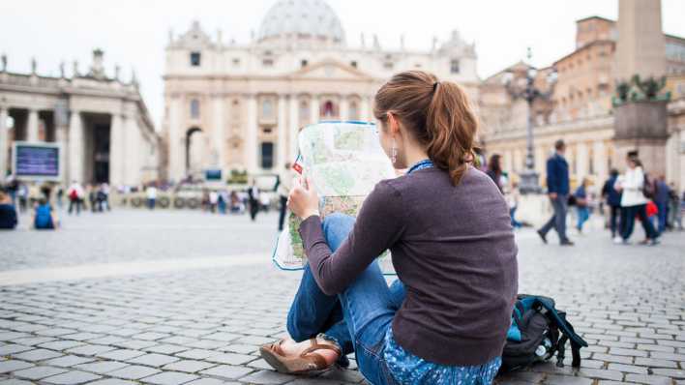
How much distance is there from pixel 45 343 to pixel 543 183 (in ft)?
163

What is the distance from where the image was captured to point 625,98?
54.5 ft

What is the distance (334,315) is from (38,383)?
1.45 meters

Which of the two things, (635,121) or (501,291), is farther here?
(635,121)

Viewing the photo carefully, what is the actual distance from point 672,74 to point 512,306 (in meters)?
53.9

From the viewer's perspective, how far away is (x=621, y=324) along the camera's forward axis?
4172mm

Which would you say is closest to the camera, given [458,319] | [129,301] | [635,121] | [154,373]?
[458,319]

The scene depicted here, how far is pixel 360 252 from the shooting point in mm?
2049

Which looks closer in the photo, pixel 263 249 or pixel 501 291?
pixel 501 291

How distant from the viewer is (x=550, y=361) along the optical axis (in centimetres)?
329

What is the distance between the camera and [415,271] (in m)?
2.02

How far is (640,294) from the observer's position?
546 cm

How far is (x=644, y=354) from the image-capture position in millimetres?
3381

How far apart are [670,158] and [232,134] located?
46522mm

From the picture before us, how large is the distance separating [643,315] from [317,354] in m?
3.02

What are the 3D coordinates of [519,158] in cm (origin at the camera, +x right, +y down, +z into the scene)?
(1690, -329, 5462)

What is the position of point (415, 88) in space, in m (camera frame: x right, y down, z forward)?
(0.26, -0.37, 2.04)

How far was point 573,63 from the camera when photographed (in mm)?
65438

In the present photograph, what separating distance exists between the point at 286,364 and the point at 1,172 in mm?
44565

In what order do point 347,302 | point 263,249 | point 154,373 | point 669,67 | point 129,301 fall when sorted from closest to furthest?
point 347,302
point 154,373
point 129,301
point 263,249
point 669,67

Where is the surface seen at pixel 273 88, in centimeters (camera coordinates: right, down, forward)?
(-829, -1246, 6838)

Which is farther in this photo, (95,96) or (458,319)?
(95,96)

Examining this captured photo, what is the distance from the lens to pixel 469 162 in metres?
2.05
